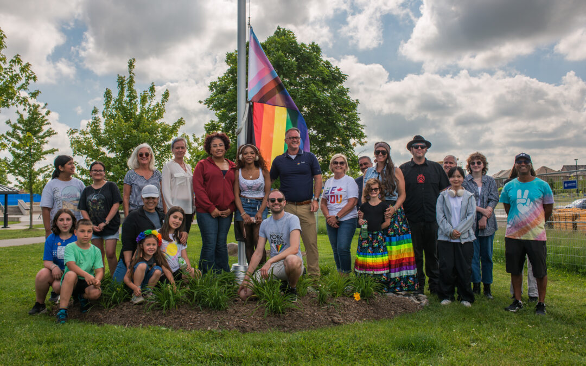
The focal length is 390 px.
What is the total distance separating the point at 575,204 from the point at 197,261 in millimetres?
8038

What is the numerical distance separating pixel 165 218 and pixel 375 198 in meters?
2.83

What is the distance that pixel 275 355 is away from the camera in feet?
10.9

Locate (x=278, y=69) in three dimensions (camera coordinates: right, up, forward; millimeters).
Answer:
(-765, 5838, 19844)

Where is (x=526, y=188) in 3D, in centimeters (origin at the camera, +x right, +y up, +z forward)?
(296, -8, 491)

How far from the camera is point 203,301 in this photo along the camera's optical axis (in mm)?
4414

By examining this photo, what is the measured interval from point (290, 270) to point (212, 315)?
3.27 feet

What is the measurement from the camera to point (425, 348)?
11.6 ft

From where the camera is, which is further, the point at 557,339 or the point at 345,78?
the point at 345,78

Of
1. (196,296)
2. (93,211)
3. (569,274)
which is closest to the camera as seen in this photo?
(196,296)

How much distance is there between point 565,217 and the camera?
772 cm

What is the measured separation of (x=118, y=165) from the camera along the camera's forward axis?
1317 cm

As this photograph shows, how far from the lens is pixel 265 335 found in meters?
3.77

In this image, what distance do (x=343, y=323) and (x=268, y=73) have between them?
4.29 metres

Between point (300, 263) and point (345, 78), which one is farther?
point (345, 78)

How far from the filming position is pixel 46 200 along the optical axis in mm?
5328

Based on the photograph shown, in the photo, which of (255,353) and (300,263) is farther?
(300,263)

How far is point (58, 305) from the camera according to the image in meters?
4.86

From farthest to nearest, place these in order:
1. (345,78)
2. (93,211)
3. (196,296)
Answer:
(345,78)
(93,211)
(196,296)

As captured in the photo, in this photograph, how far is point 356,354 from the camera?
3.41 m

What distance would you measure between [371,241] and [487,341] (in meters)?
1.89

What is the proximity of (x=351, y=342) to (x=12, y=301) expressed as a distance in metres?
4.83

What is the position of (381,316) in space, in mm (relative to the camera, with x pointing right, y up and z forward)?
(1050, -1586, 4582)
